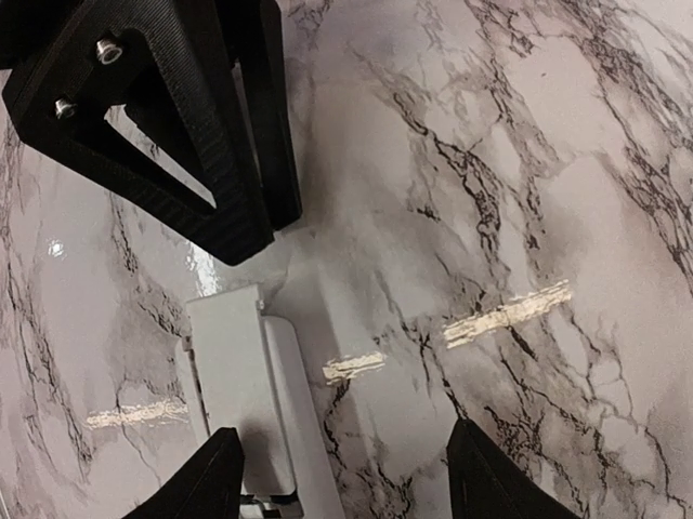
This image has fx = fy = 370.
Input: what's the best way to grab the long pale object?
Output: gently, by its long sides
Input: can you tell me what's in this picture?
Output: a long pale plastic object sits on a shiny marble-patterned surface, with a black plastic part with screws above it and two dark fingertips at the bottom edge.
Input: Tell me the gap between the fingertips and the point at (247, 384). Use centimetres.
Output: 3 cm.
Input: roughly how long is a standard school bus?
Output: a full-size school bus is usually around 11 to 12 meters long.
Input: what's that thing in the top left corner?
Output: it's a black, angular plastic part with open gaps and a couple of metal screws, maybe part of a robot gripper.
